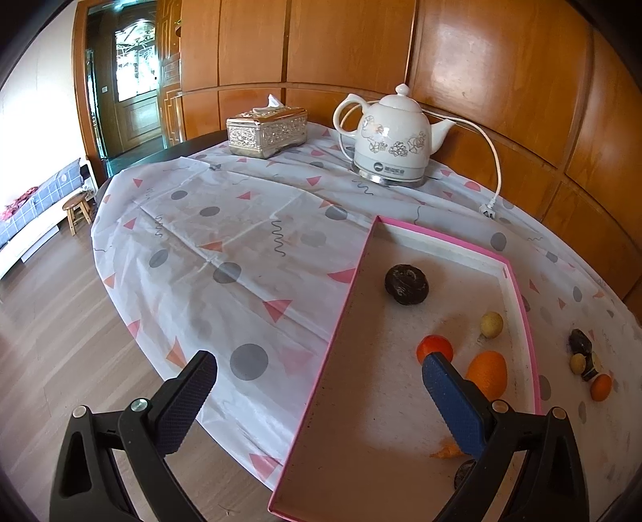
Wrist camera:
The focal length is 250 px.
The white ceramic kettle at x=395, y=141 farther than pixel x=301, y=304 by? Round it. about 13 centimeters
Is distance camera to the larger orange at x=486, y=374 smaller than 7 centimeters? no
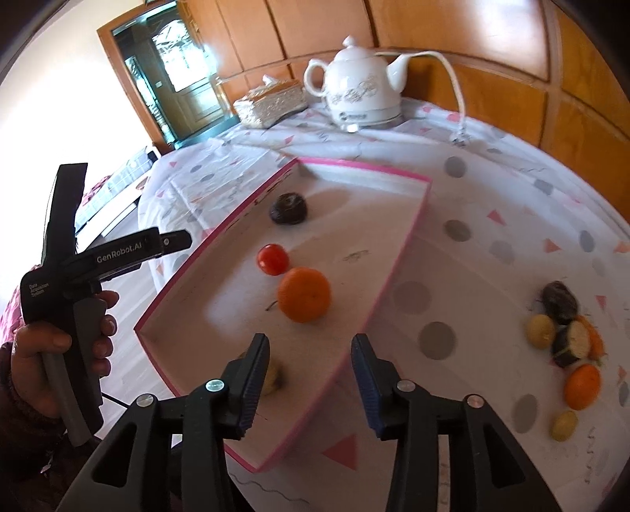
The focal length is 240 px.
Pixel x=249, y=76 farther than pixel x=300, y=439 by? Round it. about 63 centimeters
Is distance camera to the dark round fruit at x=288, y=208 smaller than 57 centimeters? yes
